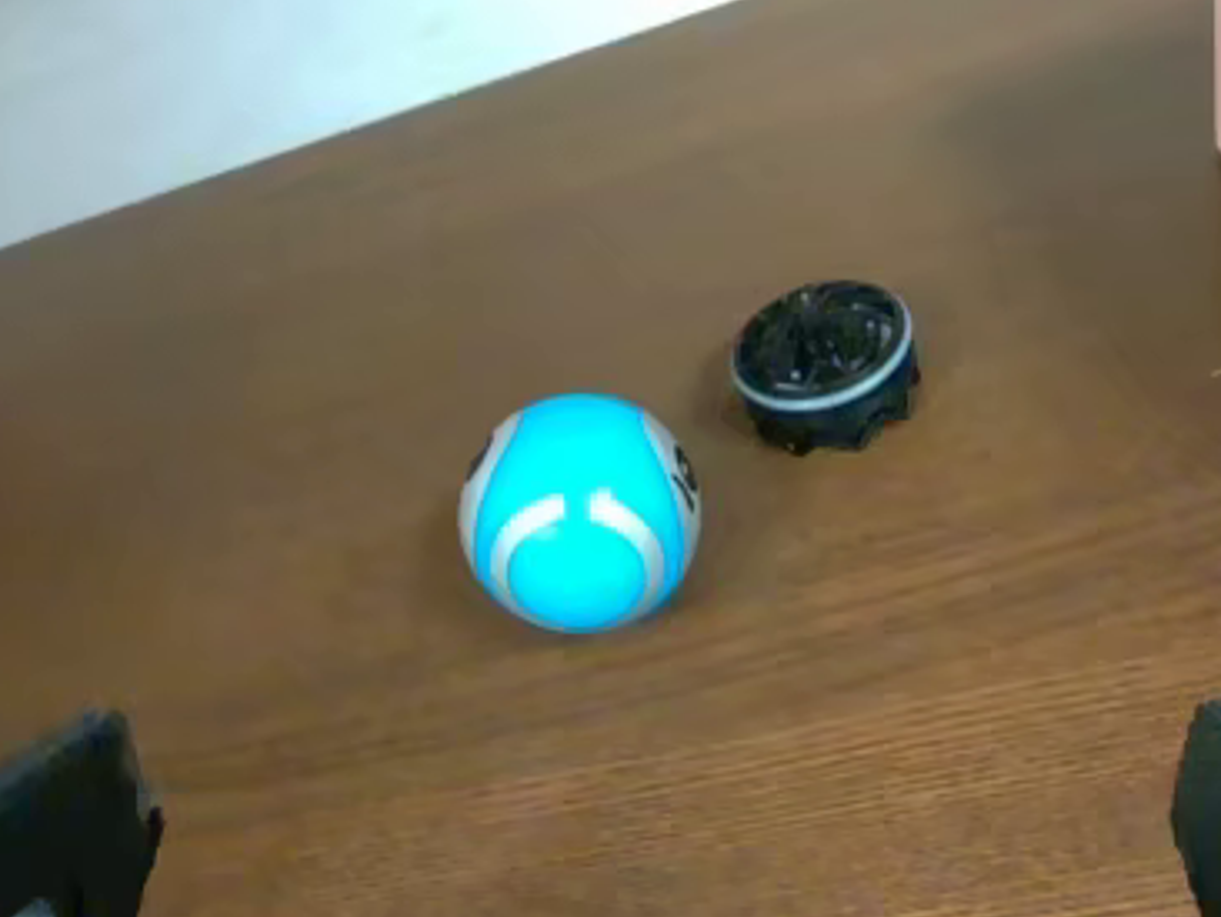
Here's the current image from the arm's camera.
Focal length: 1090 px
> Is the breadth of the blue ball at (578, 511) smaller than 1 inch?
no
> How wide is the small black ridged disc at (829, 358), for grasping purposes? Tell me briefly.
I'd say 2.0 inches.
> Depth of the blue ball at (578, 511) from the viewer? Tell me briefly.
That's 9.9 inches.
> Please estimate how far the small black ridged disc at (829, 358) lies from the blue ball at (578, 511). Tell me briefly.
Best guess: 3.6 inches.
